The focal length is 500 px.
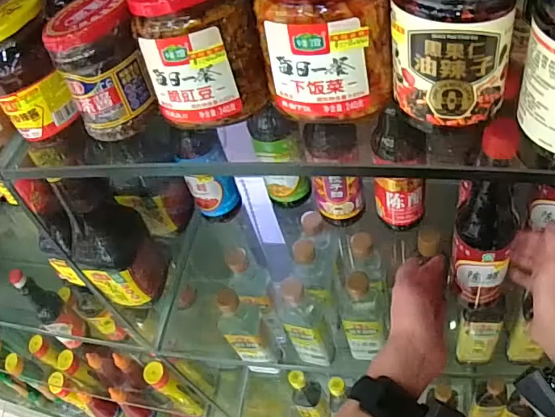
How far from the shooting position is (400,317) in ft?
1.41

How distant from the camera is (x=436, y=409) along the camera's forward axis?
0.38 m

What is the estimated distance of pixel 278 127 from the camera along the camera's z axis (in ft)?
1.90

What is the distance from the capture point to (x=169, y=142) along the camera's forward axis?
0.59 meters

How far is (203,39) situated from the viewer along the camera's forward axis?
26.4cm

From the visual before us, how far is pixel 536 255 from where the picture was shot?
1.535 ft

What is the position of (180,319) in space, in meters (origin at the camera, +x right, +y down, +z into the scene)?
(-0.206, 0.220, 0.989)

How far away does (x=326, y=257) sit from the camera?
2.462 ft

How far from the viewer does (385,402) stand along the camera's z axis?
38.0 cm

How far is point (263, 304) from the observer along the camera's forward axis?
772 mm
